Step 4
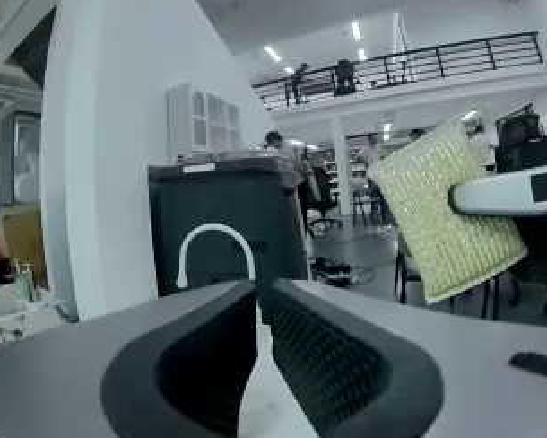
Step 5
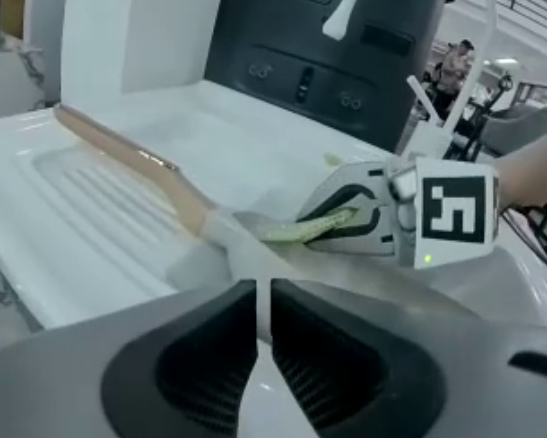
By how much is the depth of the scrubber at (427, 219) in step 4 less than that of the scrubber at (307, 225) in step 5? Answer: 0.09 m.
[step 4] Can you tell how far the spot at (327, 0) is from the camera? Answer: 4.94 m.
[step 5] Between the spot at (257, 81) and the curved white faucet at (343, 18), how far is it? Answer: 0.36 m.
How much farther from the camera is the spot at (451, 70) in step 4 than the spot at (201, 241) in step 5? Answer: 4.88 m.
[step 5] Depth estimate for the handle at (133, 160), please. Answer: 0.23 m.
